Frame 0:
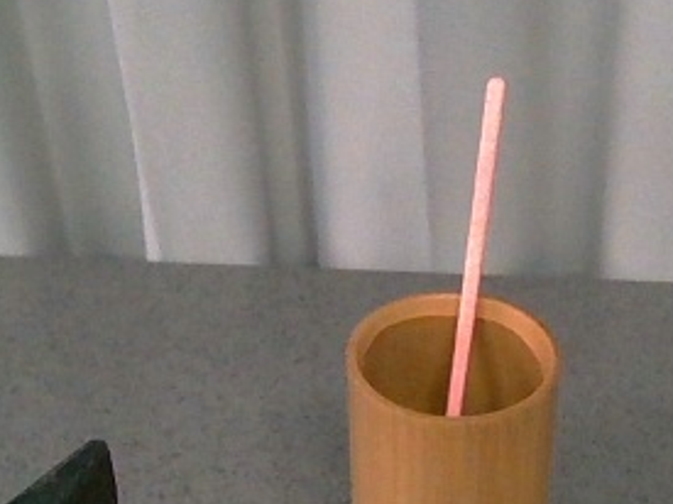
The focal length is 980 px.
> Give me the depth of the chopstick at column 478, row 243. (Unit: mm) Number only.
392
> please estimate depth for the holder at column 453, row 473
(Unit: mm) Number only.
345
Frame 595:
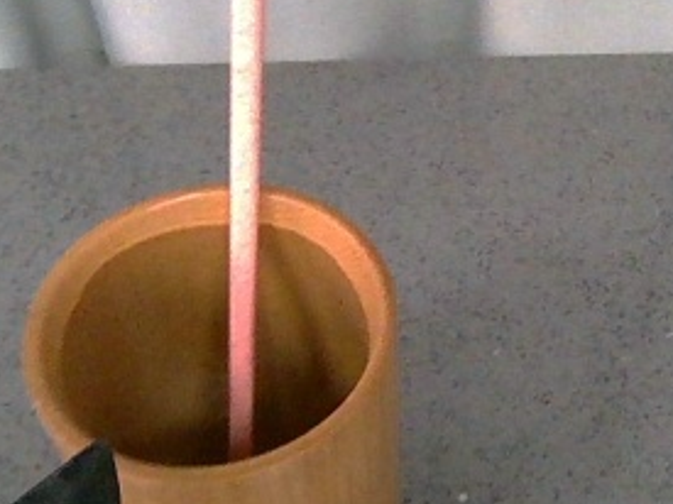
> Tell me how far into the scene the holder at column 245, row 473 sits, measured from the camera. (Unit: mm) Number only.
187
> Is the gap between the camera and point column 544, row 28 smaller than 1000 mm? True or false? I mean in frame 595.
true
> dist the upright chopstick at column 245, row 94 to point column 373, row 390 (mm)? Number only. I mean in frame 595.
74
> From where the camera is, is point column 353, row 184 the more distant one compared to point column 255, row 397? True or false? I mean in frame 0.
true
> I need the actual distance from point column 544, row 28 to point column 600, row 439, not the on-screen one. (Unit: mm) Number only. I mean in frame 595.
233
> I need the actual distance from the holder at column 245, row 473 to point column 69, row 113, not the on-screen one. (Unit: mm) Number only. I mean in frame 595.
334
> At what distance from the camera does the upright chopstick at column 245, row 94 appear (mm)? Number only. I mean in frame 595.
225
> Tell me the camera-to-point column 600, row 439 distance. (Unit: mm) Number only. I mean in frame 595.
336
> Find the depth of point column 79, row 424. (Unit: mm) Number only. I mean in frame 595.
205
